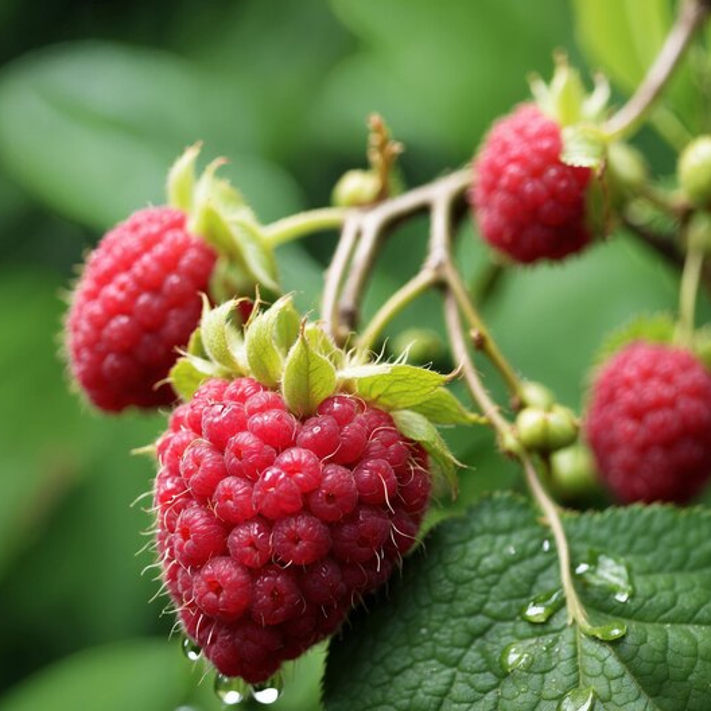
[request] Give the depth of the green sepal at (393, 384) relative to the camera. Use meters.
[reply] 0.141 m.
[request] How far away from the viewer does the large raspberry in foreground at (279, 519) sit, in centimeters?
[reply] 13.4 cm.
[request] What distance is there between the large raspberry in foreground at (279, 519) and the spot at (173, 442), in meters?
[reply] 0.012 m.
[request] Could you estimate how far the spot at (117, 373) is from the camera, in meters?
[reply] 0.157 m.
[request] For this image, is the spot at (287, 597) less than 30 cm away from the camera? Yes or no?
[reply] Yes.
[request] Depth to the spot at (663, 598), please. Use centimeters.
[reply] 14.4 cm.
